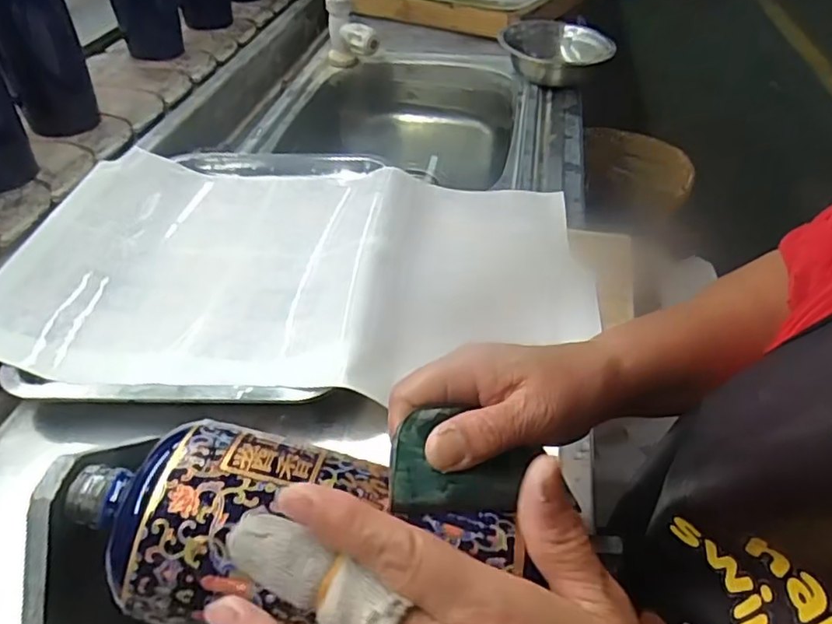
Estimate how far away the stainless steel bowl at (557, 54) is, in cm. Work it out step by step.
Edge pixels: (498, 38), (614, 56)
Physical size ≈ 16.8 cm
Apparent size = √((614 - 498)² + (56 - 38)²) = 117 px
Focal length ≈ 610 px
Depth = focal length · physical size / apparent size = 610 · 16.8 / 117 = 87.6 cm
